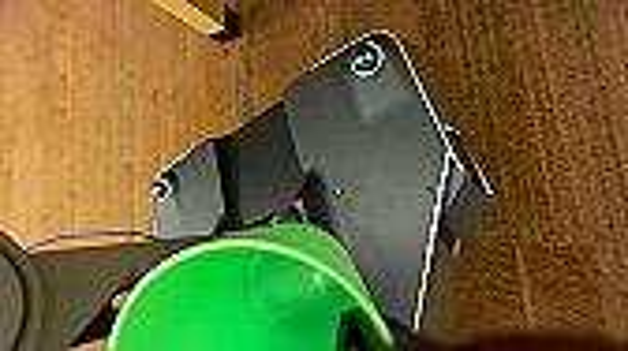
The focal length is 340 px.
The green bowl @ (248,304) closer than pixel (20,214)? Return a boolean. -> true
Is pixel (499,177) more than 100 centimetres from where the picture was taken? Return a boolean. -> false
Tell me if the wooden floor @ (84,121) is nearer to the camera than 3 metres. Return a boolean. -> true
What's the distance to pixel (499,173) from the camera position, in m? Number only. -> 0.683
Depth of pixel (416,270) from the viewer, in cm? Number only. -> 44.2
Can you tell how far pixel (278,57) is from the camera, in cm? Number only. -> 97.4
